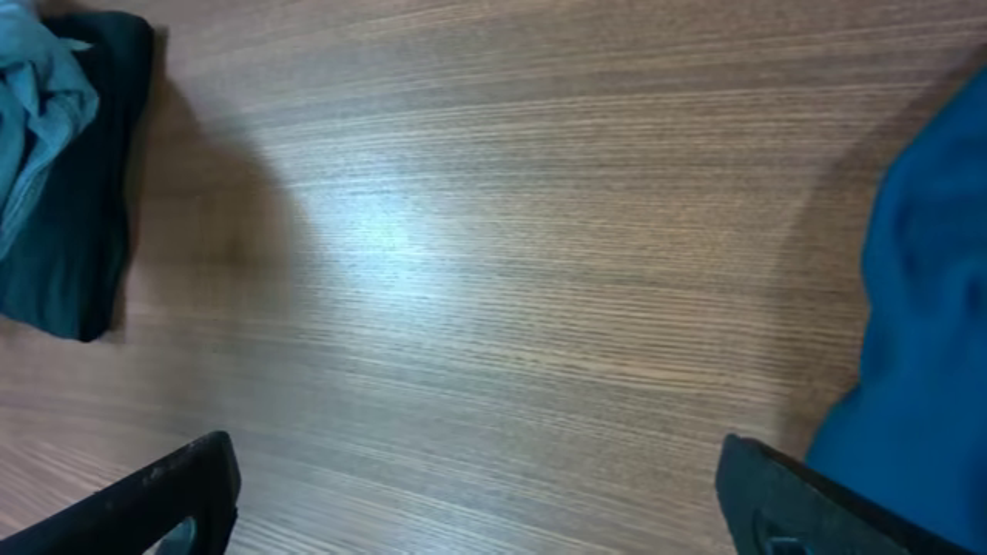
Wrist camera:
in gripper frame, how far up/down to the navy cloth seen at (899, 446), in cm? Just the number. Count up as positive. -7.2
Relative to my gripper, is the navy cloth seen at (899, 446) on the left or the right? right
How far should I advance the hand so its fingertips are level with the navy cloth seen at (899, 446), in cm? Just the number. 8.0
